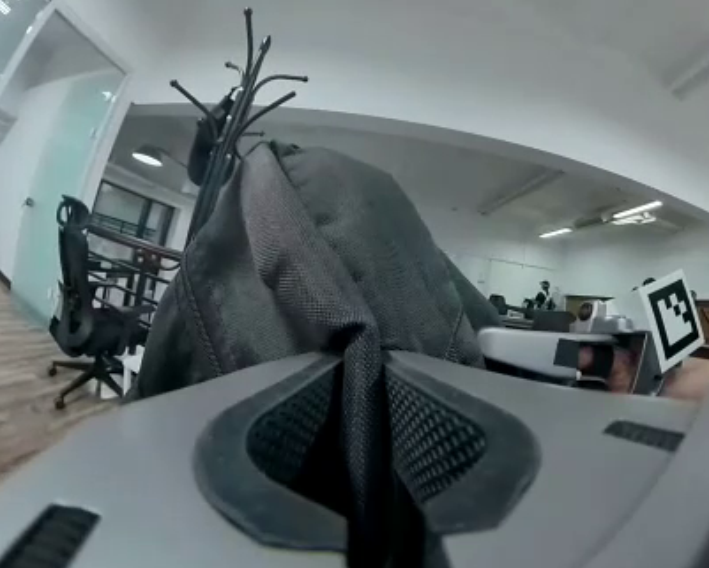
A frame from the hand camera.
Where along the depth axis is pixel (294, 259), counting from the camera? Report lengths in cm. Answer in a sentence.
The estimated depth of pixel (294, 259) from the camera is 12.2 cm.
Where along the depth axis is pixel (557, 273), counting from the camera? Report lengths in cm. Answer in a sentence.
The estimated depth of pixel (557, 273) from the camera is 512.0 cm.
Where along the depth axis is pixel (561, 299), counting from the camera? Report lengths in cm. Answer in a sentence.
The estimated depth of pixel (561, 299) from the camera is 514.8 cm.
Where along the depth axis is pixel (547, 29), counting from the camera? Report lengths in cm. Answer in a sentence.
The estimated depth of pixel (547, 29) from the camera is 133.0 cm.
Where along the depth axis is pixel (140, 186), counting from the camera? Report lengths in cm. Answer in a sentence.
The estimated depth of pixel (140, 186) from the camera is 451.5 cm.
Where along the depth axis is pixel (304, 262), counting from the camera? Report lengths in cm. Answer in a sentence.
The estimated depth of pixel (304, 262) from the camera is 12.1 cm.
